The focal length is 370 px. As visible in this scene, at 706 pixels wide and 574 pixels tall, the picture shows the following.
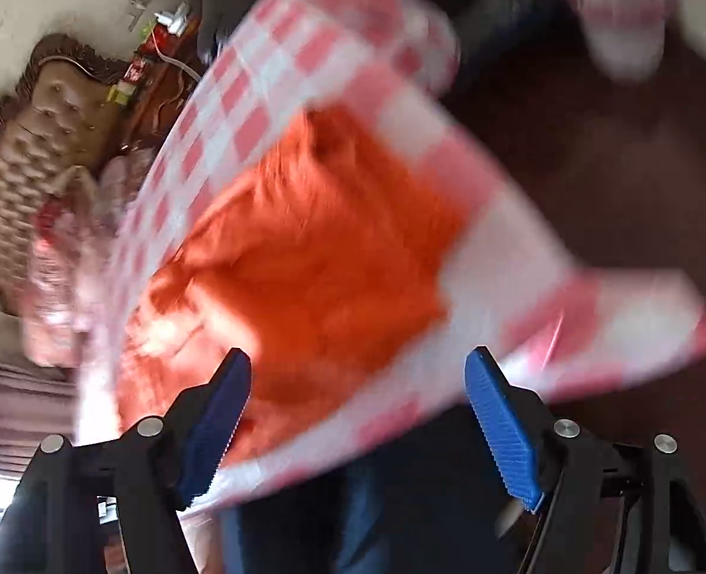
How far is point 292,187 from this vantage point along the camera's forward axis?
0.756 feet

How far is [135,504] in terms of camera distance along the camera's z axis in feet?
0.17

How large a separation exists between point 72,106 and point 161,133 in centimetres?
62.1

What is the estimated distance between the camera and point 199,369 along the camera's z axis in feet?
1.10

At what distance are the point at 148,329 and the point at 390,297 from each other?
1.123ft

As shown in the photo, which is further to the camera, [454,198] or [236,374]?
[454,198]

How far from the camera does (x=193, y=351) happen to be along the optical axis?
0.34 metres

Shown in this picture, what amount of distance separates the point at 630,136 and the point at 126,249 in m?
1.09

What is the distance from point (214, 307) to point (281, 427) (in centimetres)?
10.2

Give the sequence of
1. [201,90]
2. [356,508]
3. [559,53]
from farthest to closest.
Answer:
1. [559,53]
2. [201,90]
3. [356,508]

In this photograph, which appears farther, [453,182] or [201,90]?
[201,90]

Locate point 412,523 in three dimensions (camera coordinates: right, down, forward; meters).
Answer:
(0.052, 0.216, 0.281)

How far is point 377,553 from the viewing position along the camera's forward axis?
0.28 m

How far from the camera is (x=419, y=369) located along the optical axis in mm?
198

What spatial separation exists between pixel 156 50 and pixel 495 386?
1476 millimetres

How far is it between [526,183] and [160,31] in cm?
130.8

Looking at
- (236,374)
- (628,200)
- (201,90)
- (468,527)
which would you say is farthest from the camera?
(628,200)

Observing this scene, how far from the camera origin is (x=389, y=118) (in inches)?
9.07

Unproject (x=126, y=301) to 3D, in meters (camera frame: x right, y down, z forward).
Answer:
(-0.422, 0.034, 0.592)

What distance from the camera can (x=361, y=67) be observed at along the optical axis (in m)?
0.26

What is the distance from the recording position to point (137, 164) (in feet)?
4.07

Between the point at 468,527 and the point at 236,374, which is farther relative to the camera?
the point at 468,527

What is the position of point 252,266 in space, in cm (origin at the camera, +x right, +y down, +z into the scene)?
(-7.5, -1.5, 26.5)
